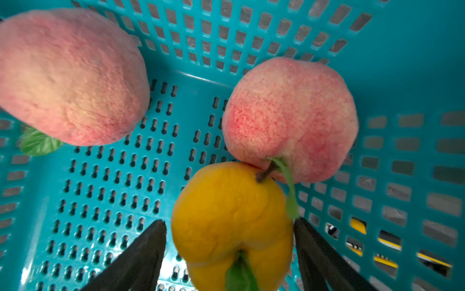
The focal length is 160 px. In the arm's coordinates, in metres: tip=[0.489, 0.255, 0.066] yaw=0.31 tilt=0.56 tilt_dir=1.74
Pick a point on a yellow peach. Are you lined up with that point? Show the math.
Yellow peach: at (231, 214)
Where the gripper would land: (230, 233)
Gap right in the image ≈ -0.001 m
Gap up in the image ≈ 0.016 m
Image right, in the arm's axes = (cos(yaw), sin(yaw)) = (cos(0.31), sin(0.31)) = (0.952, 0.305)
Image up, in the arm's axes = (-sin(yaw), cos(yaw)) = (-0.305, 0.952)
Move = gap right × image right + gap up × image up = -0.001 × (0.952, 0.305) + 0.016 × (-0.305, 0.952) = (-0.006, 0.015) m
New position = tip + move = (0.489, 0.255) + (-0.006, 0.015) = (0.483, 0.270) m
Length of the move = √((-0.006)² + 0.015²) = 0.016 m
Lined up (within 0.02 m)? 0.016 < 0.02, so yes
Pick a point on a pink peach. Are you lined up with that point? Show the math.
Pink peach: at (289, 118)
Where the gripper would land: (230, 233)
Gap right in the image ≈ 0.025 m
Gap up in the image ≈ 0.058 m
Image right, in the arm's axes = (cos(yaw), sin(yaw)) = (cos(0.31), sin(0.31)) = (0.952, 0.305)
Image up, in the arm's axes = (-sin(yaw), cos(yaw)) = (-0.305, 0.952)
Move = gap right × image right + gap up × image up = 0.025 × (0.952, 0.305) + 0.058 × (-0.305, 0.952) = (0.006, 0.063) m
New position = tip + move = (0.489, 0.255) + (0.006, 0.063) = (0.495, 0.318) m
Length of the move = √(0.006² + 0.063²) = 0.063 m
Lined up (within 0.02 m)? 0.063 ≥ 0.02, so no
